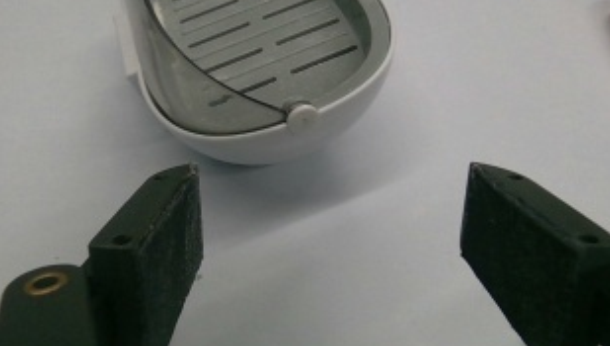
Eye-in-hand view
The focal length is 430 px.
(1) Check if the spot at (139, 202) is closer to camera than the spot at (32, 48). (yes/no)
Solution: Yes.
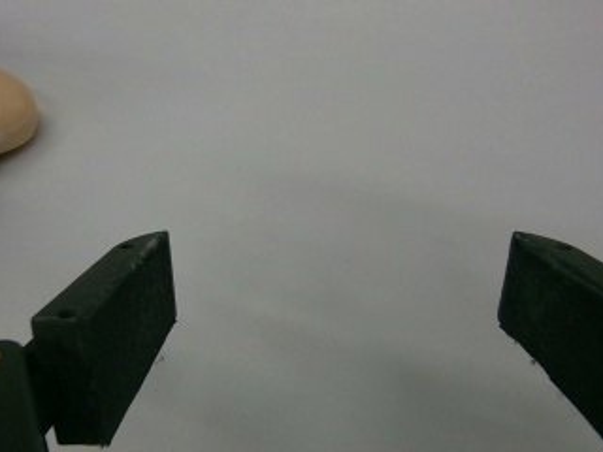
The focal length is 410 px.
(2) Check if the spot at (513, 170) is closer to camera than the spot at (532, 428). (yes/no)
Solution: No.
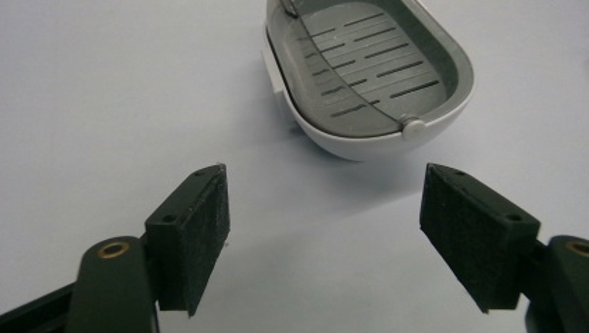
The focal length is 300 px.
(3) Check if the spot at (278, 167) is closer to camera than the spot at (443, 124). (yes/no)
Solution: No.
